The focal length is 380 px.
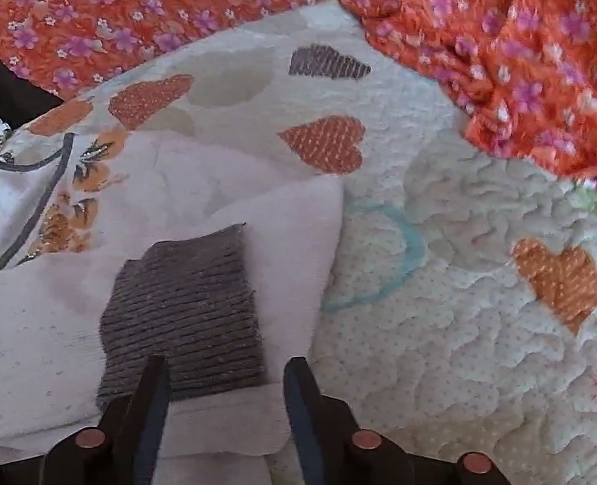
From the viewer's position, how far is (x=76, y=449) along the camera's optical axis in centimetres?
6.0

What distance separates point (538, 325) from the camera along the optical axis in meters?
0.16

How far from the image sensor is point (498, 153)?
0.23 metres

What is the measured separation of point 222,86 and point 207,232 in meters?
0.18

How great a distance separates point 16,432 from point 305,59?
356 millimetres

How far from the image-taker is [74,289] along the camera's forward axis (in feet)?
0.56

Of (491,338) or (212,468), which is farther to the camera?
(491,338)

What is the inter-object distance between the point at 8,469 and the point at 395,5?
43.4cm

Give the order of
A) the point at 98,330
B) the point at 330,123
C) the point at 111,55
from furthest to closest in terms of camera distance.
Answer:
1. the point at 111,55
2. the point at 330,123
3. the point at 98,330

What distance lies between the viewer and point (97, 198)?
0.775 ft

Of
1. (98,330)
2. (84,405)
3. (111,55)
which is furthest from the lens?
(111,55)

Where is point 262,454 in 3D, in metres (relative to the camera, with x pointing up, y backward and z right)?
(-0.082, -0.131, -0.011)

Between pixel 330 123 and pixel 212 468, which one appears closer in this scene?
pixel 212 468

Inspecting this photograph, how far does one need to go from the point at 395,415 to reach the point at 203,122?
9.56 inches

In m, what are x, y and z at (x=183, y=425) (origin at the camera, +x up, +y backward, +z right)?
(-0.071, -0.129, -0.042)

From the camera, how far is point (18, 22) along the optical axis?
12.36 inches

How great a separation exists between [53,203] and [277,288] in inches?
7.57

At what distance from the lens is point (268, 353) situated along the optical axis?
14.9 cm

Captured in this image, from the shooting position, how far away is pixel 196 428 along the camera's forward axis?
129 millimetres

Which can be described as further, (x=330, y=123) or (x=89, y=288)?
(x=330, y=123)

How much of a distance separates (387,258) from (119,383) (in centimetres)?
14.0

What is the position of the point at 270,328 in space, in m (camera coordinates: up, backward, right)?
(-0.036, -0.156, -0.011)

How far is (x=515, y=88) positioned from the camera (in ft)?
0.82
